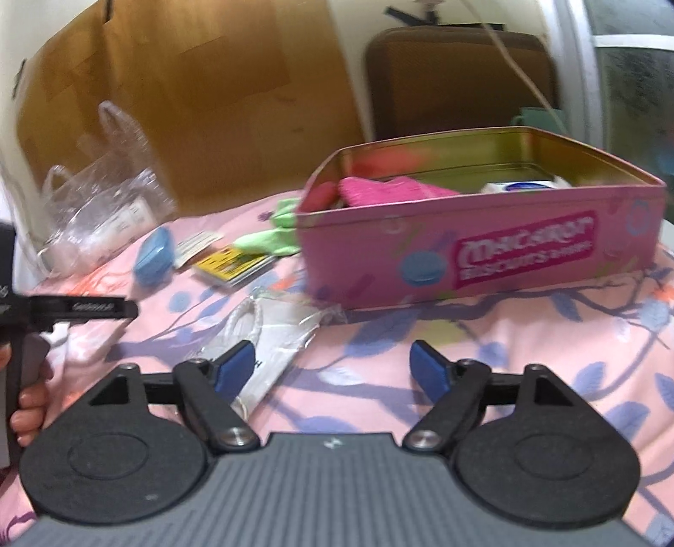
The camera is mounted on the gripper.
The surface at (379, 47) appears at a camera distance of 41 centimeters.
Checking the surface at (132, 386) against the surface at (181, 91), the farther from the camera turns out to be the surface at (181, 91).
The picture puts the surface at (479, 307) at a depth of 19 centimeters.
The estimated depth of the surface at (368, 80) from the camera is 44 centimeters.
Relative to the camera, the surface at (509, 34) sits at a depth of 38 centimeters.
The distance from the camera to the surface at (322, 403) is 15 centimeters.
